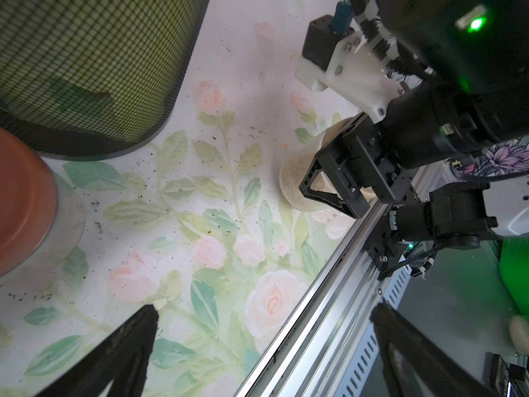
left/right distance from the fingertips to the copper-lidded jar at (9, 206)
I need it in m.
left 0.132 m

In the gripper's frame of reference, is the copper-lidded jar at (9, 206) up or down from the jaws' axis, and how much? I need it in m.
up 0.031 m

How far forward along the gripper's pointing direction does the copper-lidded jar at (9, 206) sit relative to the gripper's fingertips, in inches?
approximately 1.4 in

